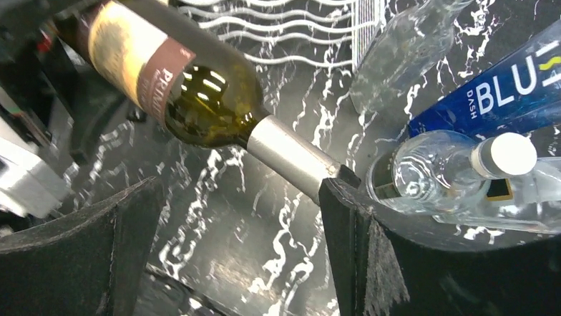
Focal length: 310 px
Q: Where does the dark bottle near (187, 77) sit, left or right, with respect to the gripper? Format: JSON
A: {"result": "left"}
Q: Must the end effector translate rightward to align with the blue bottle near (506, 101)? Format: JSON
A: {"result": true}
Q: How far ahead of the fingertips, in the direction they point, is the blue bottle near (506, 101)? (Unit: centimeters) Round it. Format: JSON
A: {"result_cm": 12}
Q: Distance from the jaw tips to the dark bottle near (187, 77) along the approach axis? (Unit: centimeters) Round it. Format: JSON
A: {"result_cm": 7}
